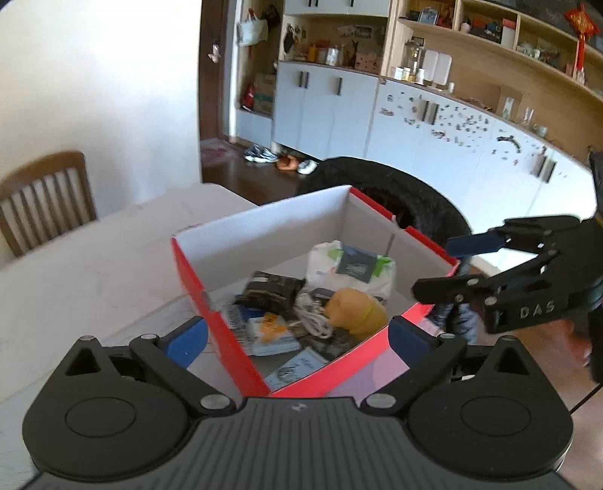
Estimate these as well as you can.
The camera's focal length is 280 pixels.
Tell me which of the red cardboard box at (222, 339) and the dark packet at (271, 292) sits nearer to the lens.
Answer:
the red cardboard box
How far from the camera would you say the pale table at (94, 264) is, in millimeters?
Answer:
about 382 millimeters
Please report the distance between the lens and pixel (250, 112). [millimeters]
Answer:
about 2561 millimeters
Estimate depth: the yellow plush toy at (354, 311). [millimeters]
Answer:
about 275 millimeters
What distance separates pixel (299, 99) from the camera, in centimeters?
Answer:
about 211.8 centimeters
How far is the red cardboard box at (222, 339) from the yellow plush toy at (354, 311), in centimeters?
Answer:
about 13.1 centimeters
